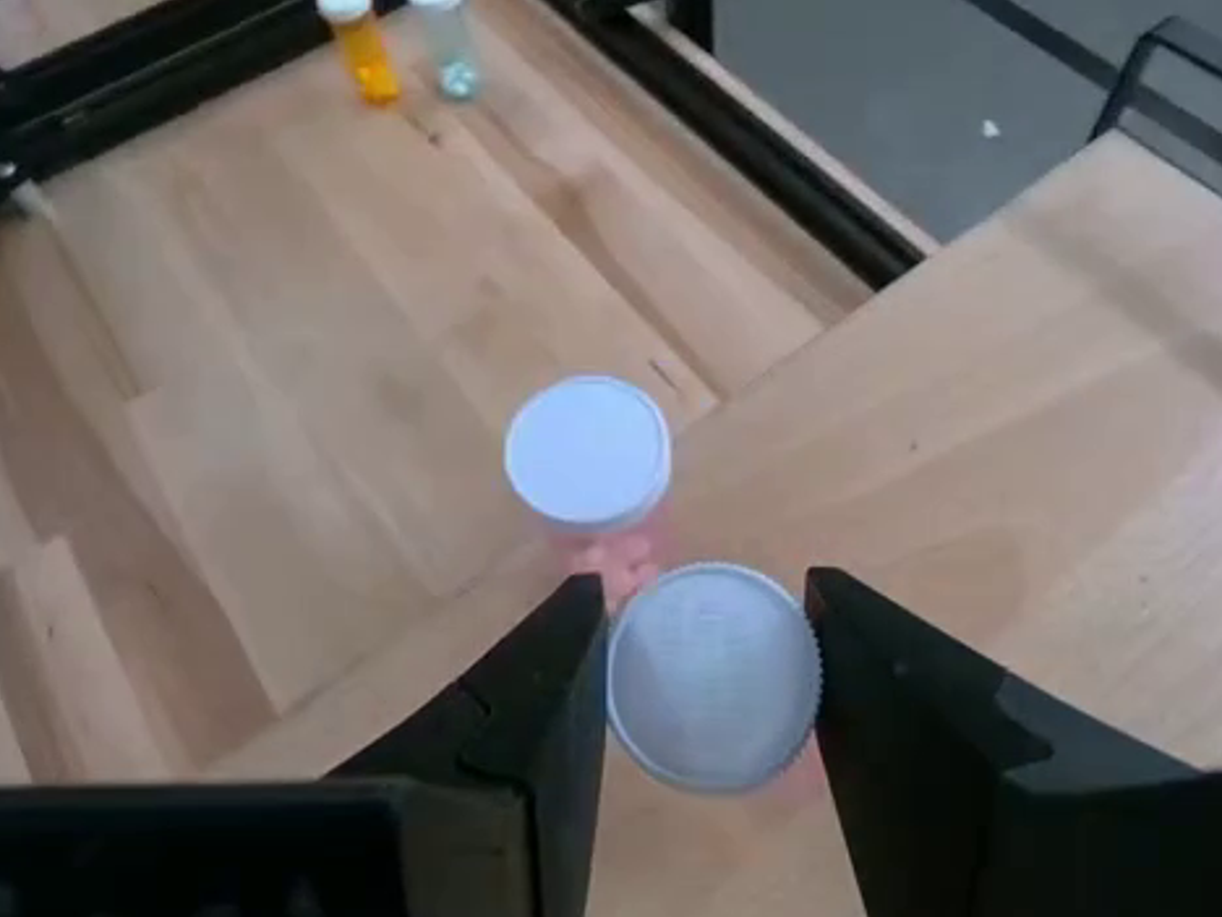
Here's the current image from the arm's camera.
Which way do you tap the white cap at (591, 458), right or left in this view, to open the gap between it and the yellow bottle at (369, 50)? right
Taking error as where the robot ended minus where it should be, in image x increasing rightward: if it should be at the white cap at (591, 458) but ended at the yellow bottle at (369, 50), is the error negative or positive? negative
